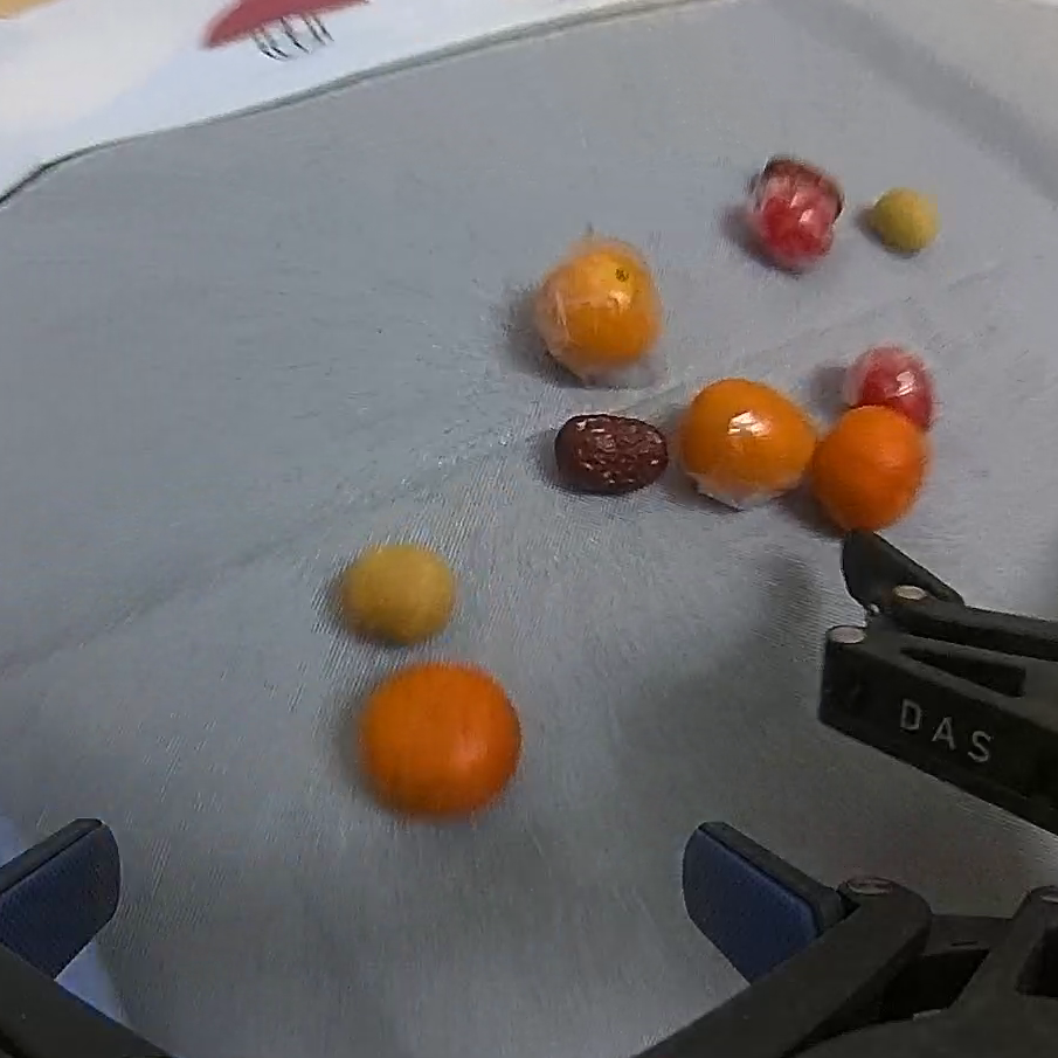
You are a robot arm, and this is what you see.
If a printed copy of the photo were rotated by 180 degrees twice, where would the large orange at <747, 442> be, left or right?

Right

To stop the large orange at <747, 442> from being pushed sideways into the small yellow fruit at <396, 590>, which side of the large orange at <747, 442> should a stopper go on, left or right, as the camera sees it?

Left

